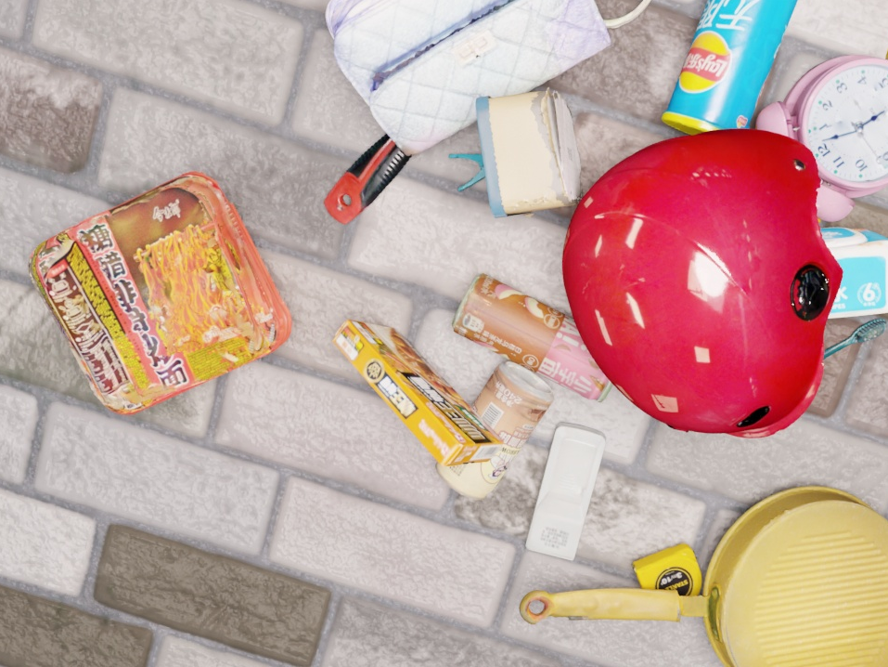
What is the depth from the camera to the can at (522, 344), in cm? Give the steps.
Edge pixels: (457, 307), (611, 383)
Real size across the view ≈ 14.9 cm
Size in pixels = √((611 - 457)² + (383 - 307)²) = 172 px
Focal length ≈ 850 px
Distance = focal length · real size / size in pixels = 850 · 14.9 / 172 = 73.6 cm
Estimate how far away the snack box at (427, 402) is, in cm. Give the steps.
Edge pixels: (351, 319), (478, 461)
Real size across the view ≈ 16.0 cm
Size in pixels = √((478 - 351)² + (461 - 319)²) = 191 px
Distance = focal length · real size / size in pixels = 850 · 16.0 / 191 = 71.2 cm
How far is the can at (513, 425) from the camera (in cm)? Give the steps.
Edge pixels: (533, 371), (455, 491)
Real size across the view ≈ 12.7 cm
Size in pixels = √((533 - 455)² + (491 - 371)²) = 143 px
Distance = focal length · real size / size in pixels = 850 · 12.7 / 143 = 75.5 cm
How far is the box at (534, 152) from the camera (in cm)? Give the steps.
Edge pixels: (523, 92), (539, 210)
Real size across the view ≈ 9.1 cm
Size in pixels = √((539 - 523)² + (210 - 92)²) = 119 px
Distance = focal length · real size / size in pixels = 850 · 9.1 / 119 = 65.0 cm
